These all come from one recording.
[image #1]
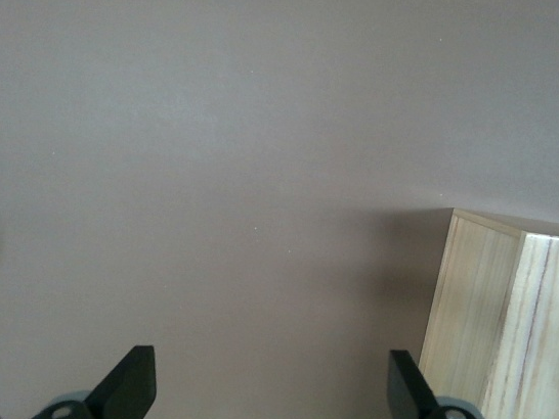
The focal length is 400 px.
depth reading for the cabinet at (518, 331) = 425 mm
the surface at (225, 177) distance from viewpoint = 642 mm
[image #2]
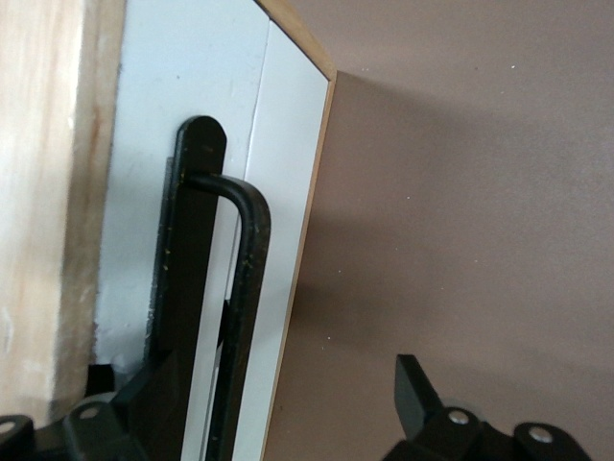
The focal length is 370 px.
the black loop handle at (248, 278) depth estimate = 131 mm
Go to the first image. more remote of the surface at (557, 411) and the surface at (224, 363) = the surface at (224, 363)
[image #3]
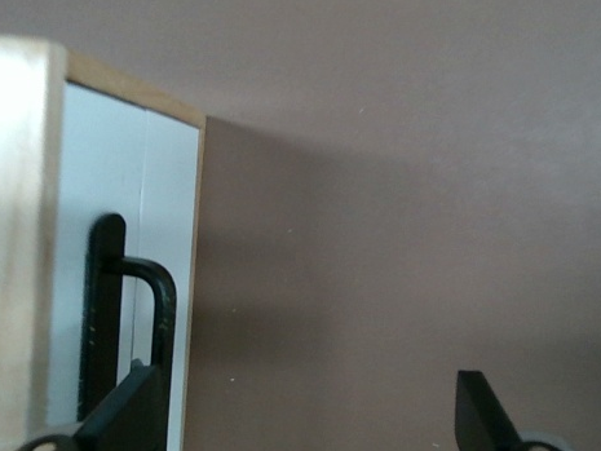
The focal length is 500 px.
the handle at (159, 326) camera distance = 238 mm
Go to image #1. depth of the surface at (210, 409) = 693 mm
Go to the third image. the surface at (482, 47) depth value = 367 mm
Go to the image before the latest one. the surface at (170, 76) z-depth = 125 mm
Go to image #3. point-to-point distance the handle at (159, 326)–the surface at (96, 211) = 59 mm
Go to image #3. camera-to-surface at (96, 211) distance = 230 mm
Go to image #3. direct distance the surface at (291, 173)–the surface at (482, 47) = 176 mm
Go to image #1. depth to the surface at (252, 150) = 635 mm
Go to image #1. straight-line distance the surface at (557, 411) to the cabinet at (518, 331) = 112 mm
